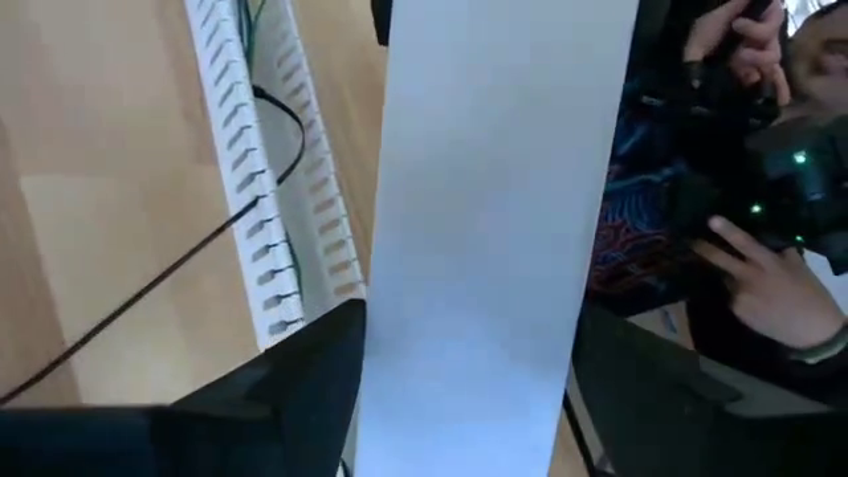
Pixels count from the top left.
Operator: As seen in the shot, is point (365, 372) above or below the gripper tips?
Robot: below
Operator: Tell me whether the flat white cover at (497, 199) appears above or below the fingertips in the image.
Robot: above
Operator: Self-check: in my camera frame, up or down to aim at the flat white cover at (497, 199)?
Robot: up
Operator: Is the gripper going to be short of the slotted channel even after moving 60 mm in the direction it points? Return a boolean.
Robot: true
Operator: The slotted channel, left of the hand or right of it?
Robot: left
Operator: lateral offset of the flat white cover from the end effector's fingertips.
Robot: right by 5 mm
